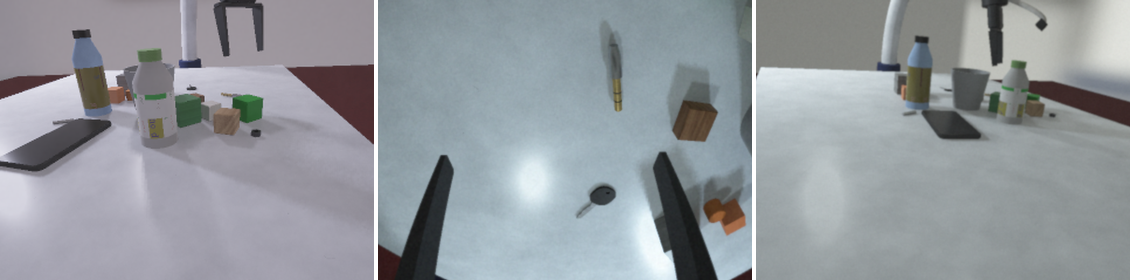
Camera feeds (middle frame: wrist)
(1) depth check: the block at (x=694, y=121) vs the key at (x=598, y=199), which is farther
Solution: key
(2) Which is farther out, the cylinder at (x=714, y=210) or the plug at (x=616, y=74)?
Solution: cylinder
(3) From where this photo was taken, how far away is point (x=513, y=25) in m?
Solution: 0.176
